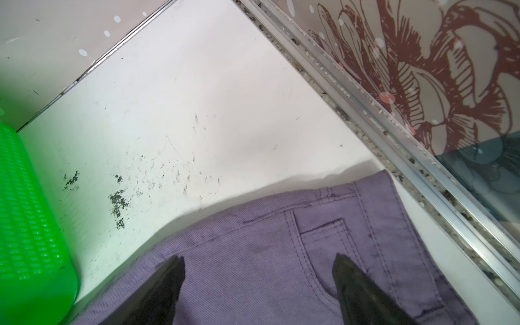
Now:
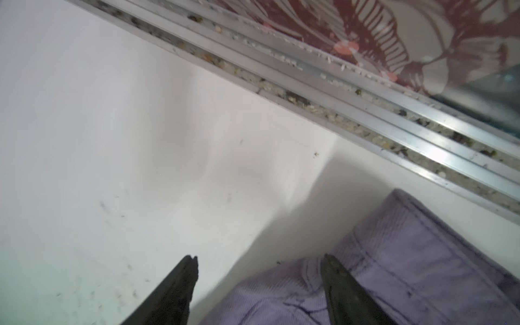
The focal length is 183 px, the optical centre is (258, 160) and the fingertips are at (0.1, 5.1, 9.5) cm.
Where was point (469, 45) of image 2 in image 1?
[457, 118]
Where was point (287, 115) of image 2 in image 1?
[334, 116]
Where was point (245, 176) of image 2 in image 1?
[291, 139]
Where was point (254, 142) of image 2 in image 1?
[306, 122]
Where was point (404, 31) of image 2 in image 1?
[423, 97]
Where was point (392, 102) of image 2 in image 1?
[407, 150]
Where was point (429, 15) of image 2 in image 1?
[437, 91]
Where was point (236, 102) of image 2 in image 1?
[305, 95]
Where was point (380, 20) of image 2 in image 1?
[411, 85]
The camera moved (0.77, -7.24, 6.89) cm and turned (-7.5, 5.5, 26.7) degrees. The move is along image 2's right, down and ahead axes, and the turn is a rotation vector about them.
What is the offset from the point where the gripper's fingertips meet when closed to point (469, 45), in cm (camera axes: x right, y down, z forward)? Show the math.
In image 1: (457, 118)
Lens distortion: small
Corrected for the turn = (457, 118) rotated by (7.5, -5.5, -26.7) degrees = (391, 17)
Parallax in x = 391 − 469 = -78 px
Pixels from centre = 391 − 258 = 133 px
Depth = (focal length × move right − pixels from centre × move ahead) / parallax = (183 × 0.77 − 133 × 6.89) / (-78) = (140.91 − 916.37) / (-78) = -775.46 / (-78) = 9.9 cm
Right of the camera ≈ 11.6 cm
Down from the camera ≈ -5.9 cm
From the fingertips = (right, down, depth) − fingertips = (11.6, -5.9, 9.9) − (0.1, 5.1, 9.5) = (11.5, -11.0, 0.4) cm
Would closing now pinch that exact spot? no
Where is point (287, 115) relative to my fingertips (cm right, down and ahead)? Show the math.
In image 1: (334, 116)
Lens distortion: small
Corrected for the turn = (334, 116) rotated by (7.5, -5.5, -26.7) degrees = (284, 65)
Parallax in y = 65 − 115 = -50 px
Pixels from centre = 65 − 160 = -95 px
Depth = (focal length × move down − pixels from centre × move ahead) / parallax = (183 × (-7.24) − (-95) × 6.89) / (-50) = (-1324.92 − (-654.55)) / (-50) = -670.37 / (-50) = 13.4 cm
Right of the camera ≈ 2.2 cm
Down from the camera ≈ -3.1 cm
From the fingertips = (right, down, depth) − fingertips = (2.2, -3.1, 13.4) − (0.1, 5.1, 9.5) = (2.1, -8.2, 3.9) cm
Would closing now pinch that exact spot? no
